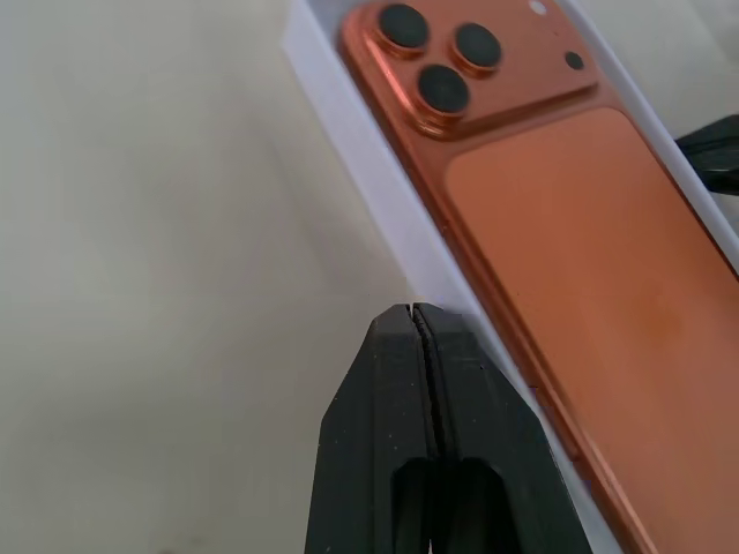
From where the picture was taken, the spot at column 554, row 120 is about 0.12 meters away.
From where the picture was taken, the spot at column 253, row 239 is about 0.11 meters away.
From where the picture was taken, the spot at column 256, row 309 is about 0.11 meters away.
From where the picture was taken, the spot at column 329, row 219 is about 0.12 meters away.
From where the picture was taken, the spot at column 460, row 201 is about 0.10 meters away.
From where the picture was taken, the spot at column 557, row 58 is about 0.12 meters away.
